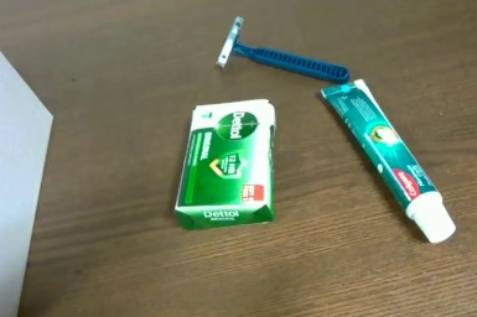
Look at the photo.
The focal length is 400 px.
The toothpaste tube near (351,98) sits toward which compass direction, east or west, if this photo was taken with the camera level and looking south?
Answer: West
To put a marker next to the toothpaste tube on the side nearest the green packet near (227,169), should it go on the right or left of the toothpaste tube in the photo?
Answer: Left
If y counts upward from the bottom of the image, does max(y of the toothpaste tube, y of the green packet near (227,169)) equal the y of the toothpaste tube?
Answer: Yes
